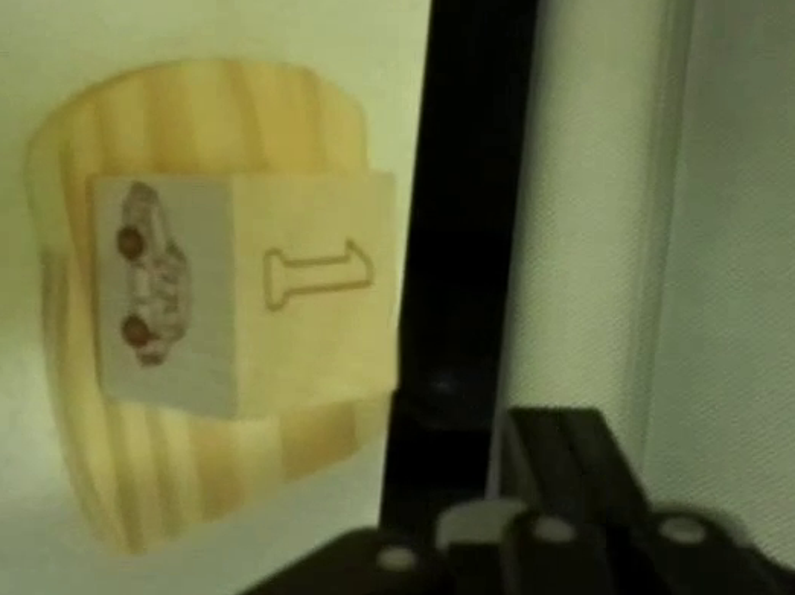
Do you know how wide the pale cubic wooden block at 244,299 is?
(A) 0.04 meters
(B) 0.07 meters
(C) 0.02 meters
(A)
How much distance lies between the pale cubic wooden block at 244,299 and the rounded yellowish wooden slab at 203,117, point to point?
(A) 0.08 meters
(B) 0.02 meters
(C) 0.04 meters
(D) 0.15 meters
(C)
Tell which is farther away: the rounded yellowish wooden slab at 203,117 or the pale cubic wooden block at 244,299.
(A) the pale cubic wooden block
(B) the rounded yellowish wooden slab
(B)
